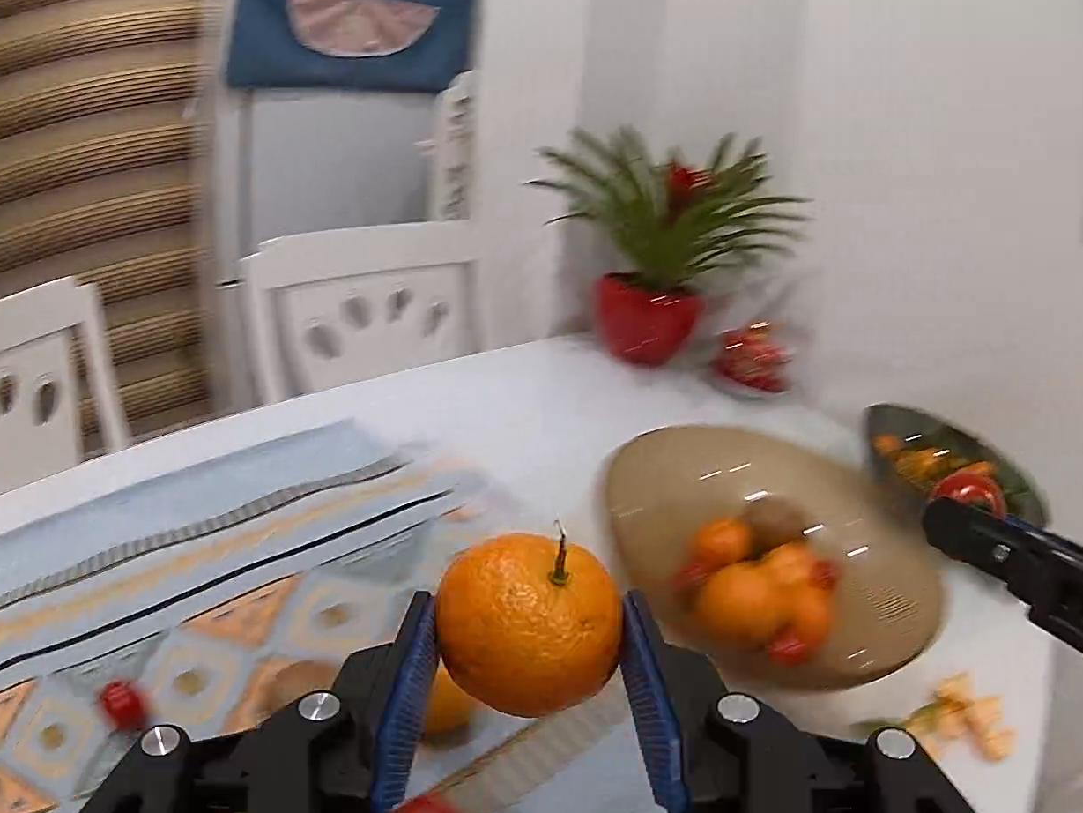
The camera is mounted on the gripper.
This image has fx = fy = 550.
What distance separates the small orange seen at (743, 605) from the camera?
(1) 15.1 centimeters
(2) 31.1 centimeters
(2)
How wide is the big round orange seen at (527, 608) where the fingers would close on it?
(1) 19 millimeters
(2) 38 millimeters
(2)
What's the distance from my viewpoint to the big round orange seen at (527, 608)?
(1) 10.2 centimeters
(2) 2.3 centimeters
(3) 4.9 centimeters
(1)
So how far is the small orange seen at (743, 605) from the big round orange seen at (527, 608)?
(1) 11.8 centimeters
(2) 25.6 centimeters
(2)
